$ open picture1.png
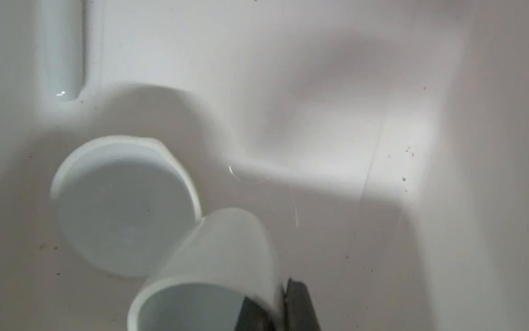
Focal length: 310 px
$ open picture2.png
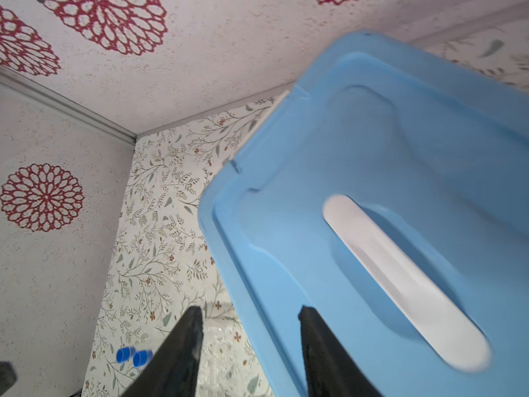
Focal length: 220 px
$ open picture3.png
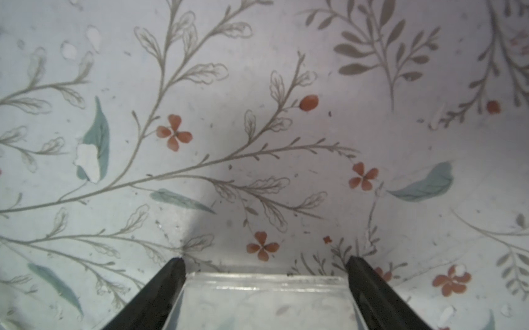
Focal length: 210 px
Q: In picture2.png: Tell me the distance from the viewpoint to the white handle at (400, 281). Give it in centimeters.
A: 14.5
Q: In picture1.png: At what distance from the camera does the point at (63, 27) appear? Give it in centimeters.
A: 13.8
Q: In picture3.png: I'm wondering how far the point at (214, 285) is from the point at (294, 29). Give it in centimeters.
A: 11.4
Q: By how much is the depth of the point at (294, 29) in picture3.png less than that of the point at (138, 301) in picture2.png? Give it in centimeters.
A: 45.3
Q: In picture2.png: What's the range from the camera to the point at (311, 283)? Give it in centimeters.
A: 17.2
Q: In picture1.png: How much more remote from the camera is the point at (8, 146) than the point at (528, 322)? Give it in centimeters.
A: 5.1
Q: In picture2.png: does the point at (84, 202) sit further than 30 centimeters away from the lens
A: Yes.
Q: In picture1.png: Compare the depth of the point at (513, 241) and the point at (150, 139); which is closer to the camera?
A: point at (513, 241)
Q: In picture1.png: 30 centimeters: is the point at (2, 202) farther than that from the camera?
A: No.
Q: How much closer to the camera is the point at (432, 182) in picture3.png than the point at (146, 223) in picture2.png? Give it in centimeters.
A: 49.2
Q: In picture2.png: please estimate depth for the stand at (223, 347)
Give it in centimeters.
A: 39.5
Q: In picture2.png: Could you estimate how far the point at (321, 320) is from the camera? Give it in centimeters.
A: 8.5
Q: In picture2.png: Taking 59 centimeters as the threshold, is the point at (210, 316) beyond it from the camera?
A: No.
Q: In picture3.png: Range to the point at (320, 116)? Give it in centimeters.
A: 8.5
